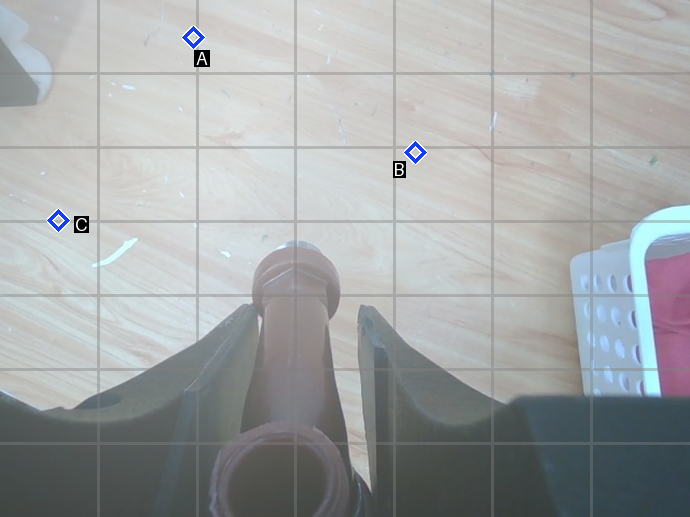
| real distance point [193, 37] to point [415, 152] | 15.7 cm |
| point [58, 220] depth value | 28.7 cm |
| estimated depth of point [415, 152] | 27.5 cm |
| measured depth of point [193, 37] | 28.6 cm |
